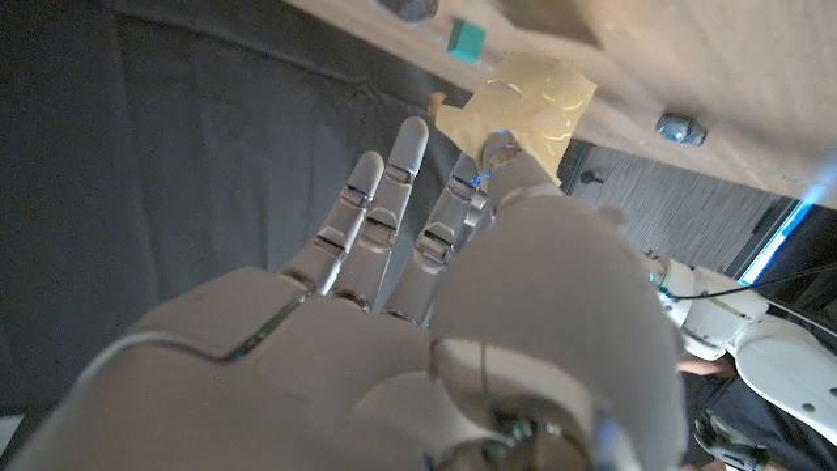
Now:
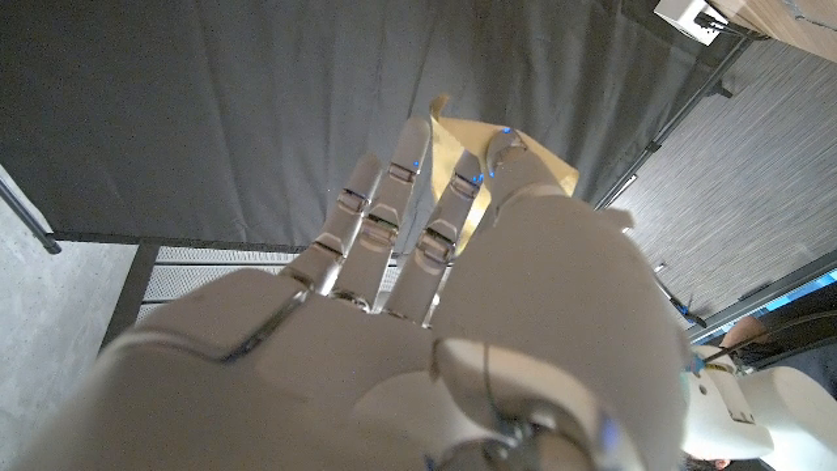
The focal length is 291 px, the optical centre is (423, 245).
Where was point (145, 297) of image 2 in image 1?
out of view
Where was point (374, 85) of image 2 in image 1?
[308, 208]
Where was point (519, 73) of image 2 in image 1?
[432, 185]
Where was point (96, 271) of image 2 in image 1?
out of view
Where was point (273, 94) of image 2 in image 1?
[210, 227]
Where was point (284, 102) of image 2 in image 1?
[221, 232]
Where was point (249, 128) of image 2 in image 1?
[182, 261]
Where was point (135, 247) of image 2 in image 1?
out of view
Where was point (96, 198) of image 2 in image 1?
out of view
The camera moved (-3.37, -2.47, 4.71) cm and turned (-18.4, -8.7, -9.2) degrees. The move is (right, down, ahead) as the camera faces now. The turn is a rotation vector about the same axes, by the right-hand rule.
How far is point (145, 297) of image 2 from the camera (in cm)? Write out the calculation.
Same point in image 1: out of view, so can't triangulate
Depth ≈ 133.6 cm
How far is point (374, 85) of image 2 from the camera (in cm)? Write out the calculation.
Same point in image 1: (308, 208)
Lens distortion: small, but non-square pixels can throw off triangulation
Depth ≈ 60.7 cm
